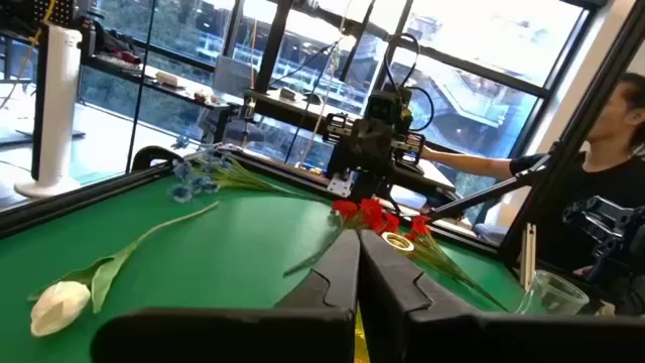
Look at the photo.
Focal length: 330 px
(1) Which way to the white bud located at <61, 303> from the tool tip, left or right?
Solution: From what I can see, left.
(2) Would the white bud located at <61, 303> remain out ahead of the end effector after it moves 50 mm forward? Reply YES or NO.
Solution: YES
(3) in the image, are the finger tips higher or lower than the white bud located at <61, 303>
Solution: In the image, the finger tips appear higher than the white bud located at <61, 303>.
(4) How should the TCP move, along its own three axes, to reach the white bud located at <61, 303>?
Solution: It's 209 mm left, 111 mm down and 101 mm forward.
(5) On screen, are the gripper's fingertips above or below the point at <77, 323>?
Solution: In the photo, the gripper's fingertips are above the point at <77, 323>.
